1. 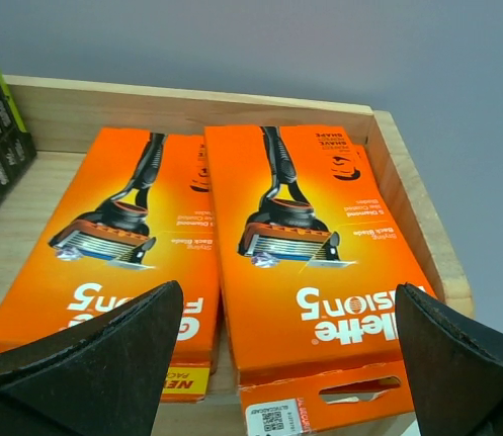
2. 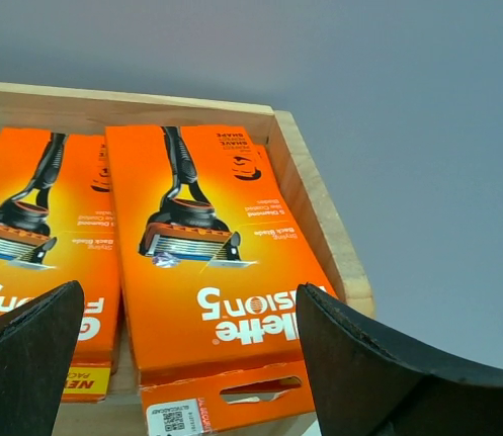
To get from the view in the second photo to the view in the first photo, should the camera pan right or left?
Left.
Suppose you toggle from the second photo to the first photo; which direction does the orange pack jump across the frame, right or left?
Right.
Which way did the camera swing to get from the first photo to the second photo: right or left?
Right.
